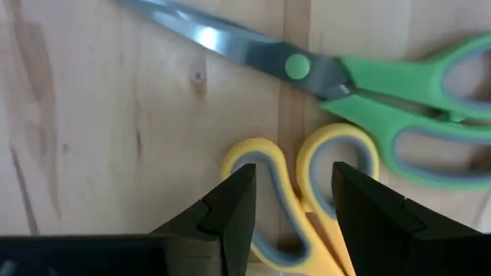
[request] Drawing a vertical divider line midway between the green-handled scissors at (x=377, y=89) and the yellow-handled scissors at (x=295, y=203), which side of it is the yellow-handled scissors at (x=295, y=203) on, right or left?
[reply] left
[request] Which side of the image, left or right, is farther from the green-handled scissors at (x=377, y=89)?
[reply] left
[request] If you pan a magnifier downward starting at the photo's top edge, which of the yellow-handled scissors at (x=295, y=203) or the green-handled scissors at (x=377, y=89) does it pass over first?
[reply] the green-handled scissors
